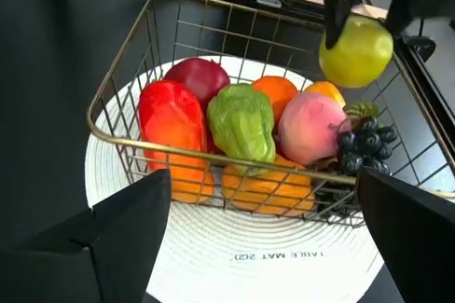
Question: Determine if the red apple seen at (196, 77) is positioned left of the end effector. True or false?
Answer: true

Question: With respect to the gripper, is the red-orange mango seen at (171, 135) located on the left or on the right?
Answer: left

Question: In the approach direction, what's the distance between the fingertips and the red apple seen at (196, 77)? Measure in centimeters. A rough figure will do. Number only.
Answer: 23

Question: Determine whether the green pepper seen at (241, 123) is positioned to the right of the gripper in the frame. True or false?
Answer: false

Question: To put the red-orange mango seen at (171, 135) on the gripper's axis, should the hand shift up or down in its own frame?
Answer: down

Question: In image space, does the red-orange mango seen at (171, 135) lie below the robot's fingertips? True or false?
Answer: false

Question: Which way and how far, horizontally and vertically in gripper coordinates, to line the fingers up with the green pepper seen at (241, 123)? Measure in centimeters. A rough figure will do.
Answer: 1 to the left, 3 down

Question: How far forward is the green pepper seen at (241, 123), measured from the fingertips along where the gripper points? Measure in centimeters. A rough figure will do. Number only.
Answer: 16

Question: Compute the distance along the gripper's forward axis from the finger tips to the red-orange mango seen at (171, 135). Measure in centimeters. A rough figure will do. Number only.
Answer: 15

